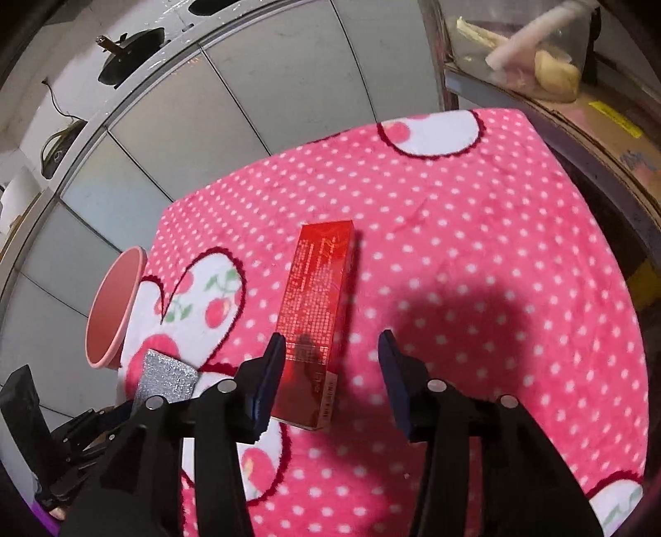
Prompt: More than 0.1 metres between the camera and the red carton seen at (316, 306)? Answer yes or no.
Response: yes

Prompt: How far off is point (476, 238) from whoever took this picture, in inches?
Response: Its depth is about 6.3 inches.

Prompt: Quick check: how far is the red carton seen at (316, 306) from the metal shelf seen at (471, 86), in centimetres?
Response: About 36.5 centimetres, straight-line.

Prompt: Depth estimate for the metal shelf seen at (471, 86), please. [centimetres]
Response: Depth: 24.7 centimetres.

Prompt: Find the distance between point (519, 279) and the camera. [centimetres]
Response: It's 13.4 centimetres away.

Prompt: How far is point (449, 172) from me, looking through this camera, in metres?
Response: I'd say 0.195 metres.

